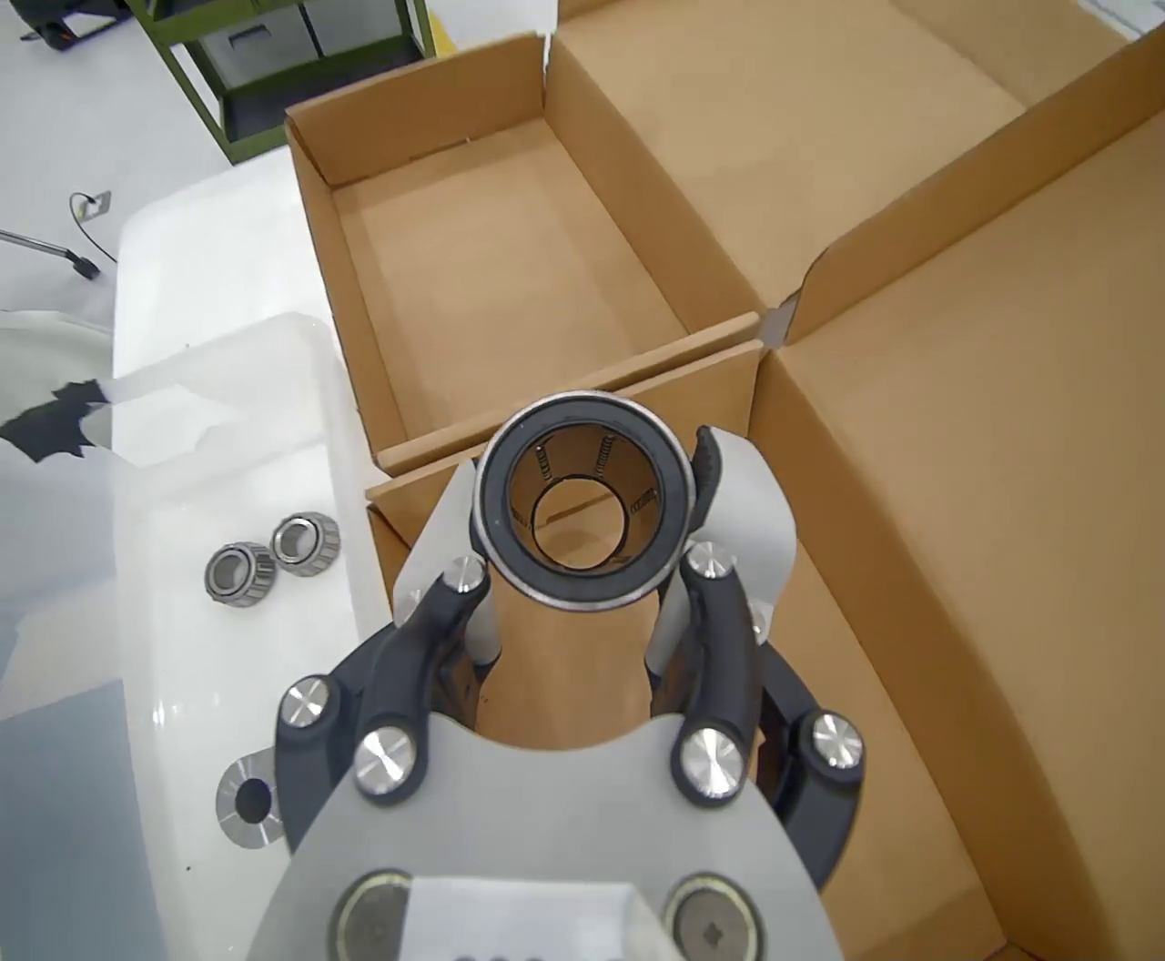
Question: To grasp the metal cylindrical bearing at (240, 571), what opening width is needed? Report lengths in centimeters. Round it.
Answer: Roughly 4 centimeters.

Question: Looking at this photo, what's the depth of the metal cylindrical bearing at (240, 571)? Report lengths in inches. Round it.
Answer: Around 10 inches.

